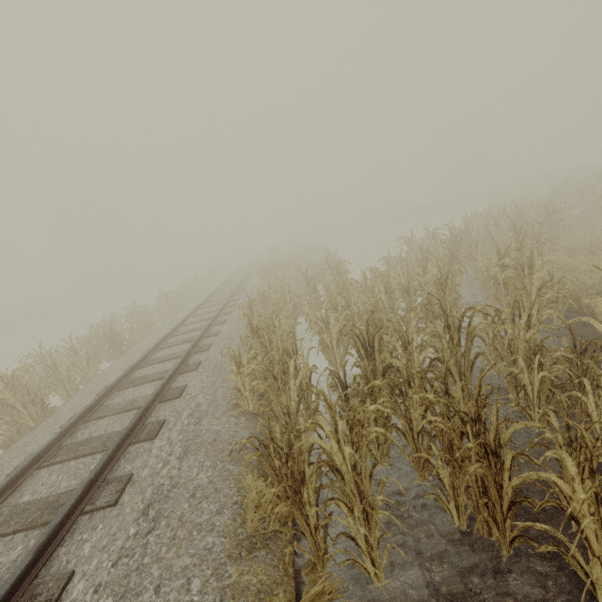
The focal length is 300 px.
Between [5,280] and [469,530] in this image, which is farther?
[5,280]

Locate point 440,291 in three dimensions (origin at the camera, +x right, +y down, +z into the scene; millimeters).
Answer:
(3232, -229, 6965)

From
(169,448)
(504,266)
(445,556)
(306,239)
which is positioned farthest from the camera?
(306,239)

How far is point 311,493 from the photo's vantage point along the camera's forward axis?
9.87 feet

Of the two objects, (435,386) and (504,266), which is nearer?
(435,386)

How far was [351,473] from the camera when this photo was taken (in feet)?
9.74

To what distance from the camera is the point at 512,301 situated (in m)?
4.14

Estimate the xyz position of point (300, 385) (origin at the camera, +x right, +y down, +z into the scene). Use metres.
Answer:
(-0.01, 1.42, 5.07)

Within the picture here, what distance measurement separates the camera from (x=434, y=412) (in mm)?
3479

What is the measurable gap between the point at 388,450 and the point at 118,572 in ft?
10.9

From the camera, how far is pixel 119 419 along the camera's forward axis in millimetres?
5859

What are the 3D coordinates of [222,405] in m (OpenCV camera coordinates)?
(-1.49, 1.99, 5.70)

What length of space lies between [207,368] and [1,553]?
4.22m

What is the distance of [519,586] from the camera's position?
2631mm

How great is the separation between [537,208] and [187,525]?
680 inches

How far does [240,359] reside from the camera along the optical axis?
526 centimetres

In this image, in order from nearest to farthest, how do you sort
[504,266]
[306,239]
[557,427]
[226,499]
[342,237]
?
[557,427]
[226,499]
[504,266]
[342,237]
[306,239]

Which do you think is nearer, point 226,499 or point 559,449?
point 559,449

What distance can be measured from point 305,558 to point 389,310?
549cm

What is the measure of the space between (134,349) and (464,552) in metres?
11.4
